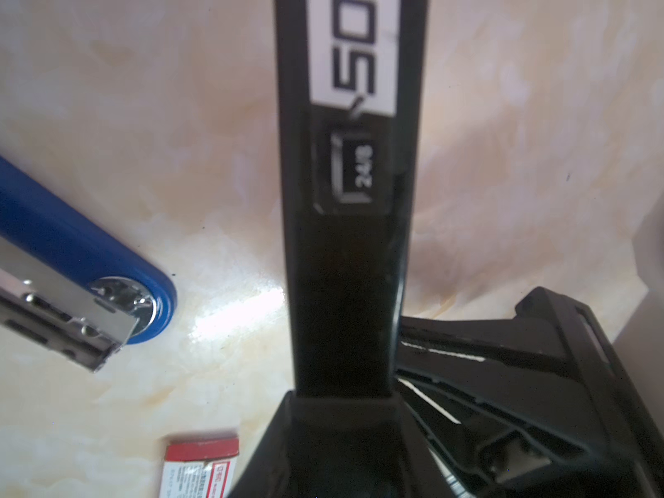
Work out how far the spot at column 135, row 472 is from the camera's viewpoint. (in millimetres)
The depth is 166 mm.
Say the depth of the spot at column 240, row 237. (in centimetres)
Close to 13.6 cm.
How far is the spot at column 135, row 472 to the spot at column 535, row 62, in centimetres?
Around 31.4 cm.
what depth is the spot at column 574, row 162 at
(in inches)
About 7.2 in.
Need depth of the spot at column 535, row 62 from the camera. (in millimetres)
The spot at column 535, row 62 sits about 150 mm away.
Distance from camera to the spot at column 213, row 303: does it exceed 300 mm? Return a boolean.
False
